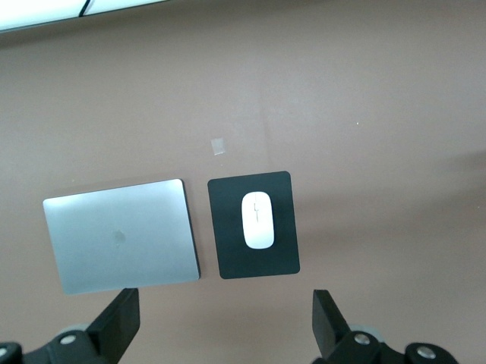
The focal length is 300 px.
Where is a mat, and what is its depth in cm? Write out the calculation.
Position in the image: (255, 262)
Endpoints: (248, 175), (259, 276)
Apparent span = √((259 - 248)² + (276 - 175)²) = 102 px
Actual span ≈ 20.7 cm
Distance = focal length · actual span / apparent span = 300 · 20.7 / 102 = 60.9 cm
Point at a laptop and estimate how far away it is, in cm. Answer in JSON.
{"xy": [122, 235], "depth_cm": 60.4}
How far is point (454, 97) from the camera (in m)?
0.523
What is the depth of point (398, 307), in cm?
58.0
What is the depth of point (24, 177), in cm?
61.8
